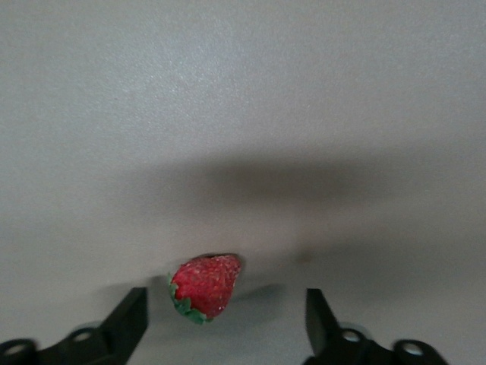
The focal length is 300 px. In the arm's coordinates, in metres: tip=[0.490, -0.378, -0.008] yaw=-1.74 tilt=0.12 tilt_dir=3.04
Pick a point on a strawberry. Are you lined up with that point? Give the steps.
Strawberry: at (201, 285)
Going straight down, the gripper lands at: (226, 297)
Offset right in the picture ≈ -0.010 m
Offset up in the picture ≈ 0.024 m
Picture right, in the arm's axes = (cos(yaw), sin(yaw)) = (cos(-1.74), sin(-1.74)) = (-0.168, -0.986)
Picture up, in the arm's axes = (-sin(yaw), cos(yaw)) = (0.986, -0.168)
Move = offset right × picture right + offset up × picture up = -0.010 × (-0.168, -0.986) + 0.024 × (0.986, -0.168) = (0.025, 0.006) m
Goal = tip + move = (0.490, -0.378) + (0.025, 0.006) = (0.515, -0.372) m
Length of the move = √(0.025² + 0.006²) = 0.026 m
Lined up (within 0.02 m)? 0.026 ≥ 0.02, so no
